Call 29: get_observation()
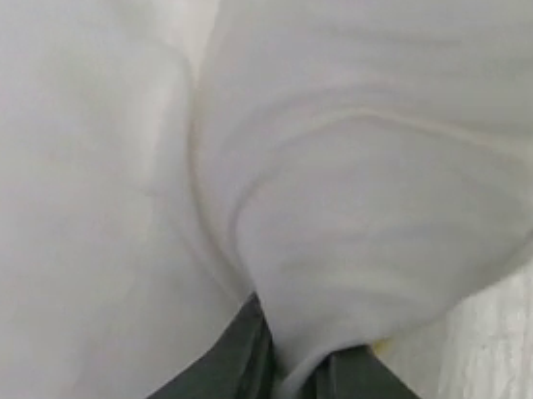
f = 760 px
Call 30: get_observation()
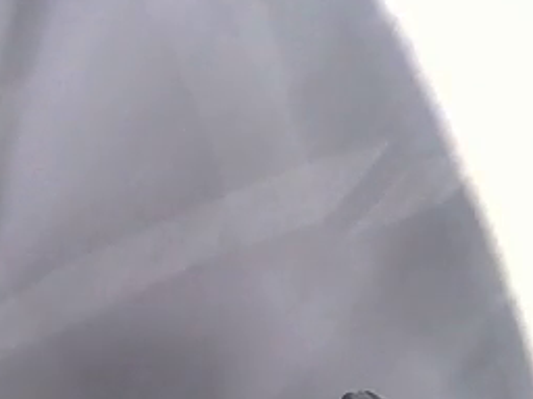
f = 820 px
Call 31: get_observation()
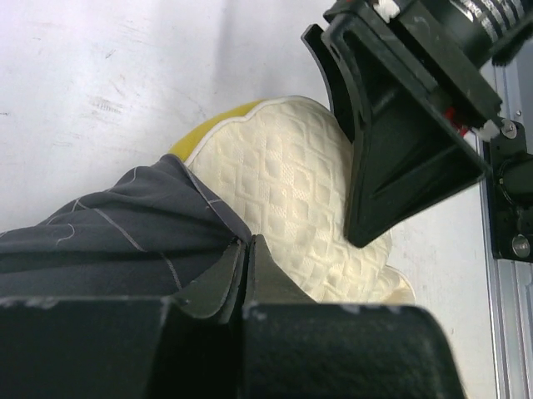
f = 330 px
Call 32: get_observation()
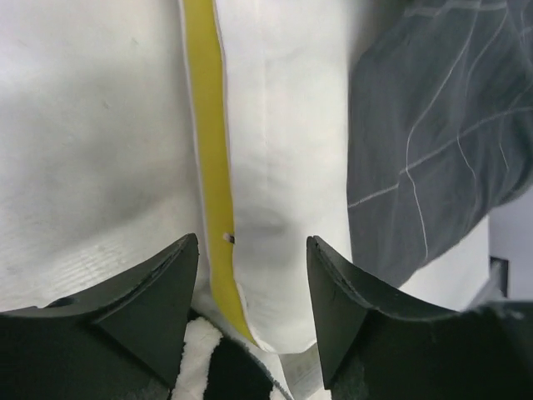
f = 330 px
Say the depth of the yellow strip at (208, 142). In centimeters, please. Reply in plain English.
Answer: Roughly 16.3 cm from the viewpoint.
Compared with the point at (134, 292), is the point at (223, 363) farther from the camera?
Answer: Yes
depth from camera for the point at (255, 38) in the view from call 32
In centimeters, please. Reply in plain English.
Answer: Somewhere near 15.3 cm.
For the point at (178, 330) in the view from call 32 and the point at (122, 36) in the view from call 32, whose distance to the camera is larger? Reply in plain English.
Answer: It's the point at (122, 36) in the view from call 32.
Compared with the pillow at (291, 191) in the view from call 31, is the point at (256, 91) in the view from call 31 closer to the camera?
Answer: No
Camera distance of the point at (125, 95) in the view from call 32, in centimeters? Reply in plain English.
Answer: The camera is 18.8 cm from the point at (125, 95) in the view from call 32.
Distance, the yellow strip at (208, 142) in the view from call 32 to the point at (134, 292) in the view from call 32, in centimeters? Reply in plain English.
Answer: Best guess: 9.8 cm.
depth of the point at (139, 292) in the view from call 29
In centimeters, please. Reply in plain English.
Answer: The point at (139, 292) in the view from call 29 sits about 19.8 cm away.
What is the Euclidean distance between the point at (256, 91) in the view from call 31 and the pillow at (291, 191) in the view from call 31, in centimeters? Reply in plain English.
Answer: I'd say 21.0 cm.
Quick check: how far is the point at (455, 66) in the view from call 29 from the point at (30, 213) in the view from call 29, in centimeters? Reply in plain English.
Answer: It's about 11.6 cm.
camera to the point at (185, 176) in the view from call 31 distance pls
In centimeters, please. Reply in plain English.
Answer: 16.9 cm or so.
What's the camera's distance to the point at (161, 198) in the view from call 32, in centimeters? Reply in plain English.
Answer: That's 20.9 cm.
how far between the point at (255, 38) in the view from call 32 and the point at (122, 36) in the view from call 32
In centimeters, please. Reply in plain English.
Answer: Straight line: 8.3 cm.
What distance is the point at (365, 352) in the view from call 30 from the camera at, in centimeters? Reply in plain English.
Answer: Estimated at 24.0 cm.
